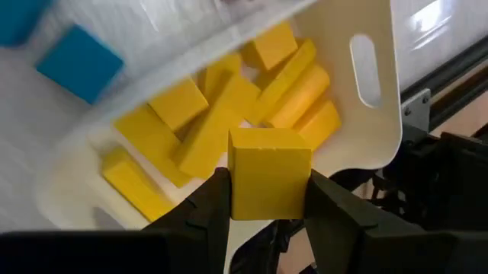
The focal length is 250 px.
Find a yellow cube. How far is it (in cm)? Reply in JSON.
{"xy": [270, 152], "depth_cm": 9.0}
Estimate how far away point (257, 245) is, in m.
0.208
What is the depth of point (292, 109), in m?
0.193
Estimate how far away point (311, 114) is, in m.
0.207
